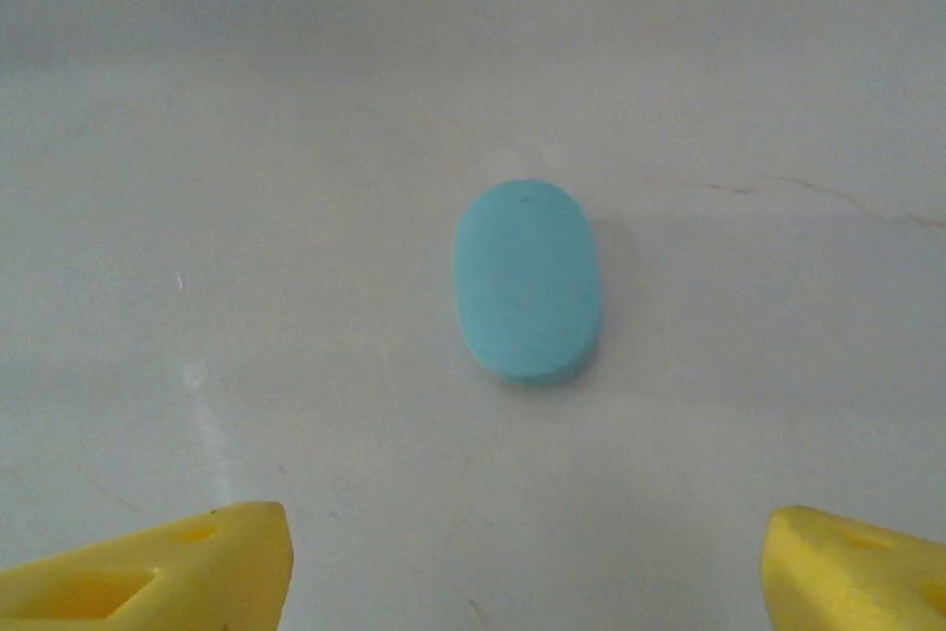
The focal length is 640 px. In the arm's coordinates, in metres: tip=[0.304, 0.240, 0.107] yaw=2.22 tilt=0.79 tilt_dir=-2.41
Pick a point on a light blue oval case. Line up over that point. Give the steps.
Light blue oval case: pixel (528, 283)
Spot straight below the gripper: (548, 527)
Offset right in the picture ≈ -0.004 m
Offset up in the picture ≈ 0.064 m
Picture right, in the arm's axes = (cos(yaw), sin(yaw)) = (cos(2.22), sin(2.22)) = (-0.605, 0.797)
Picture up, in the arm's axes = (-sin(yaw), cos(yaw)) = (-0.797, -0.605)
Move = offset right * picture right + offset up * picture up = -0.004 * (-0.605, 0.797) + 0.064 * (-0.797, -0.605) = (-0.049, -0.042) m
New position = tip + move = (0.304, 0.240) + (-0.049, -0.042) = (0.255, 0.198) m
Length of the move = sqrt((-0.049)^2 + (-0.042)^2) = 0.065 m
Already lined up (within 0.02 m)? 0.065 >= 0.02, so no
